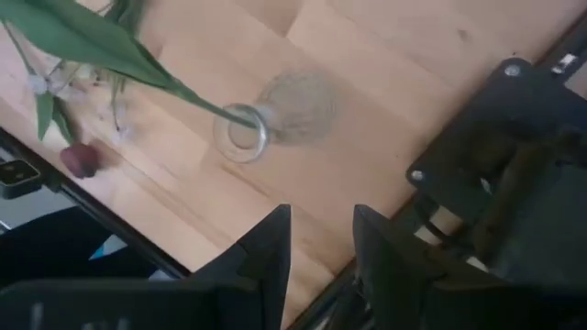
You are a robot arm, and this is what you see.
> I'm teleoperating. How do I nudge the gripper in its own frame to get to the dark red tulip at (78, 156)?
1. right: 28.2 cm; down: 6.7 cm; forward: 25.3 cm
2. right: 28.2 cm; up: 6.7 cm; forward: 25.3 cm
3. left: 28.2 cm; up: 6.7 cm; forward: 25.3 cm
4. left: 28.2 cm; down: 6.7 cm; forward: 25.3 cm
4
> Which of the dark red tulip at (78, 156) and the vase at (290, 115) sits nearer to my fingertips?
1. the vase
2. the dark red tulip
1
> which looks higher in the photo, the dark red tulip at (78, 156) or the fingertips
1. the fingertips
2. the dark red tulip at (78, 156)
2
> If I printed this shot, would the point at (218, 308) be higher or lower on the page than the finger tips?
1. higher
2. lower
2
